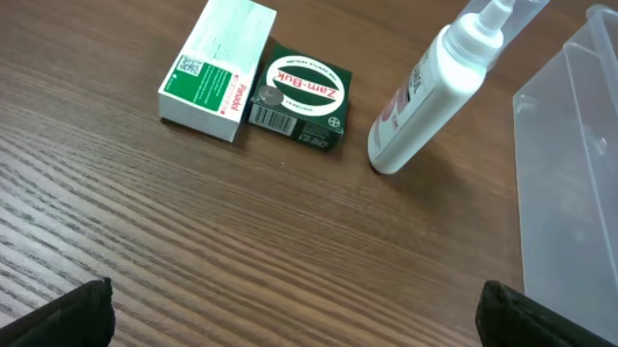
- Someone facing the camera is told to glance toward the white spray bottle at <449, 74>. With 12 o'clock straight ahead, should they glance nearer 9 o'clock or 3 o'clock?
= 9 o'clock
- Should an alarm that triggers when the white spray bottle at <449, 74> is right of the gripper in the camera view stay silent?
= no
